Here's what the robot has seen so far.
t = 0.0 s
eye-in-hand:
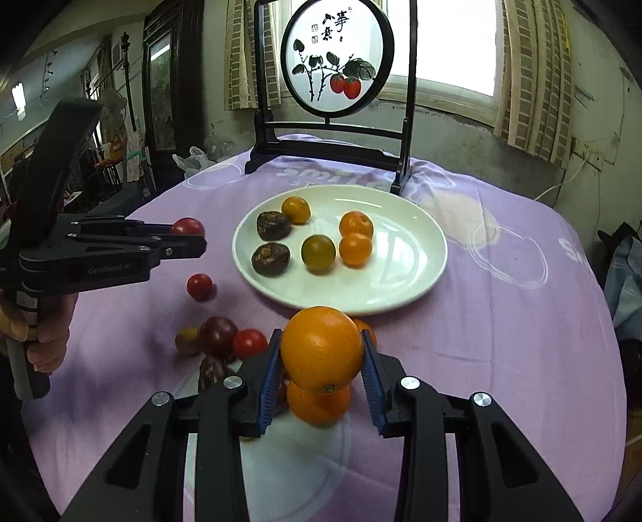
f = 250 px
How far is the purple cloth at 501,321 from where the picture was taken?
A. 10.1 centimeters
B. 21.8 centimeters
B. 21.8 centimeters
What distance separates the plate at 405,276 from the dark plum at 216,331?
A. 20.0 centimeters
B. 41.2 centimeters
A. 20.0 centimeters
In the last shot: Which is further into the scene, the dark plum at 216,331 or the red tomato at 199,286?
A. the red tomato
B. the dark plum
A. the red tomato
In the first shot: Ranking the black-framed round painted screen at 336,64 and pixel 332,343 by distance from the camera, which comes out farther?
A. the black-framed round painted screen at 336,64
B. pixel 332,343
A. the black-framed round painted screen at 336,64
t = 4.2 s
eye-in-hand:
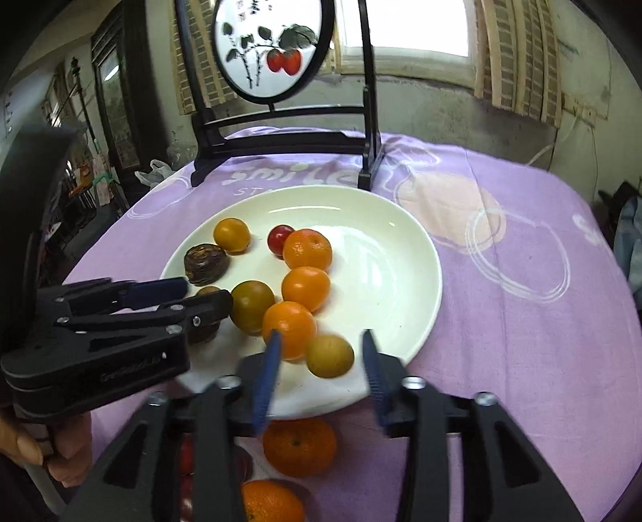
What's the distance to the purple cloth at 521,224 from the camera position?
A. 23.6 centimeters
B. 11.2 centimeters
A. 23.6 centimeters
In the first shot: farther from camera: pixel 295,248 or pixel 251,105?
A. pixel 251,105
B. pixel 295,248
A. pixel 251,105
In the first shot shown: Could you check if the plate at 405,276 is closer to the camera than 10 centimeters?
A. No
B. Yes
A. No
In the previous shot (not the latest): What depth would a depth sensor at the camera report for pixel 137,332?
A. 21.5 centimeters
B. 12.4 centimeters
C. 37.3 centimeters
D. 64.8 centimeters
A. 21.5 centimeters
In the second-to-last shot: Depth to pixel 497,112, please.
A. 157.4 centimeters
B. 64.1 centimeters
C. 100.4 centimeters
B. 64.1 centimeters
